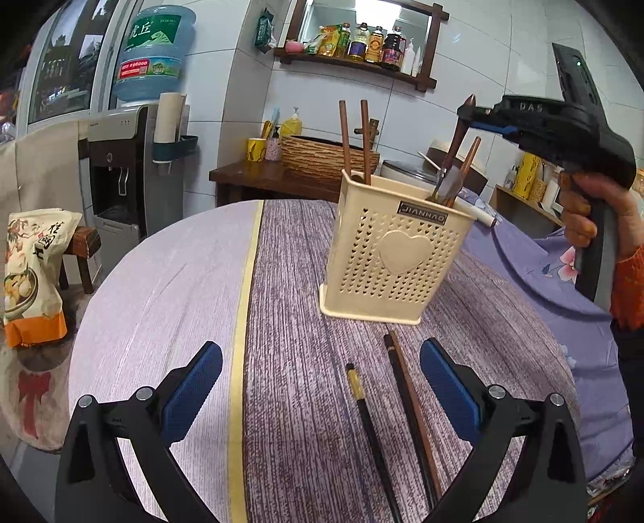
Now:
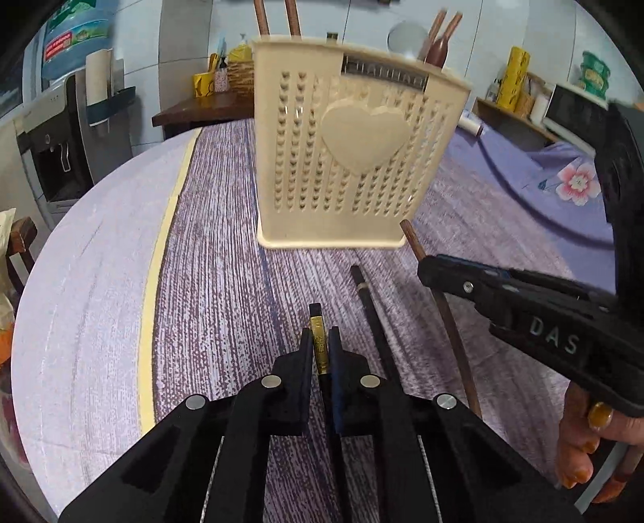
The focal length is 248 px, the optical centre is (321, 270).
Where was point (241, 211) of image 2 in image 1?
[306, 285]
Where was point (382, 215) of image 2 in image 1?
[407, 302]
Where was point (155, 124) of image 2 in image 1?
[211, 178]
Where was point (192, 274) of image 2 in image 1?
[273, 324]
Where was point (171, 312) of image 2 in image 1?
[258, 347]
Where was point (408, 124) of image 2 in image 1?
[431, 245]
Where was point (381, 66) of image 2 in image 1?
[420, 210]
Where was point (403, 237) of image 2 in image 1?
[419, 318]
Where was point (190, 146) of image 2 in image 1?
[258, 218]
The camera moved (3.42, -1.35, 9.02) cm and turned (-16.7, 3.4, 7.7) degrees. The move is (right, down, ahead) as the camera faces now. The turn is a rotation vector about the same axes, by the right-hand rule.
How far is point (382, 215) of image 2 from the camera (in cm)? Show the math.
In image 1: (407, 302)
Lens distortion: small
With the camera's turn undone = (407, 302) rotated by (16.7, -3.4, -7.7) degrees = (390, 219)
Disparity in x = 390 - 382 = 8 px, too small to triangulate
Depth ≈ 19.0 cm
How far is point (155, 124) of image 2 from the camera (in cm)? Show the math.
In image 1: (211, 178)
Lens distortion: too large to triangulate
Depth ≈ 54.4 cm
